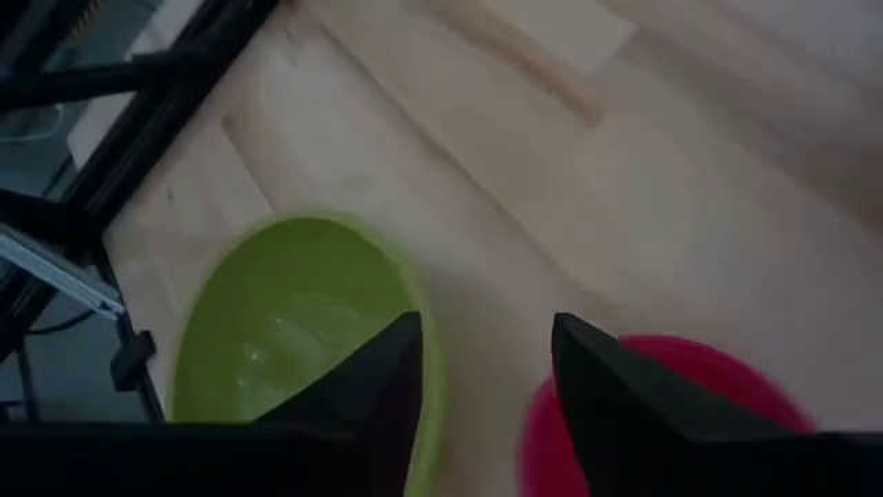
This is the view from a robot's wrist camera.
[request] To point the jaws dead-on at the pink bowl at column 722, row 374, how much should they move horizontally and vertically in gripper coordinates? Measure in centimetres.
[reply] The sideways and vertical offset from the gripper's axis to the pink bowl at column 722, row 374 is 10 centimetres right and 5 centimetres down.
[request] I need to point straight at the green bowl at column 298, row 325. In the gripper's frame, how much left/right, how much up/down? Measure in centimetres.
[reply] The gripper should go 11 centimetres left and 10 centimetres down.
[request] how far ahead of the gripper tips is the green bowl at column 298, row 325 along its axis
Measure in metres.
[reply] Looks like 0.17 metres.
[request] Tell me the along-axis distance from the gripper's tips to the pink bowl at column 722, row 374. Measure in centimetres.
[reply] 5 centimetres along the approach axis.
